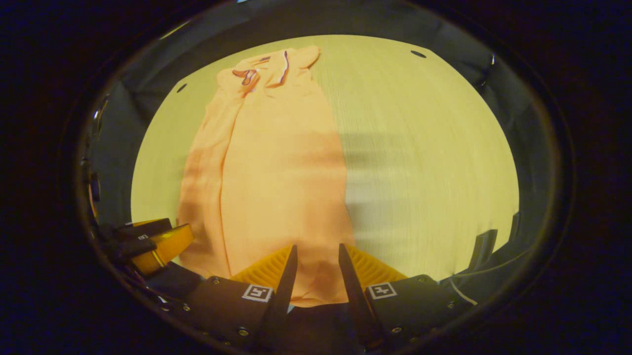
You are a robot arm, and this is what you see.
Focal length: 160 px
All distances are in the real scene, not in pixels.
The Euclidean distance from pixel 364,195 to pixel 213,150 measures 22.4cm.
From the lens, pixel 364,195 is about 17.7cm away.
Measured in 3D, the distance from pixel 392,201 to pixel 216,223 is 22.8cm.
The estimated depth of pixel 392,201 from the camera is 17.1cm.
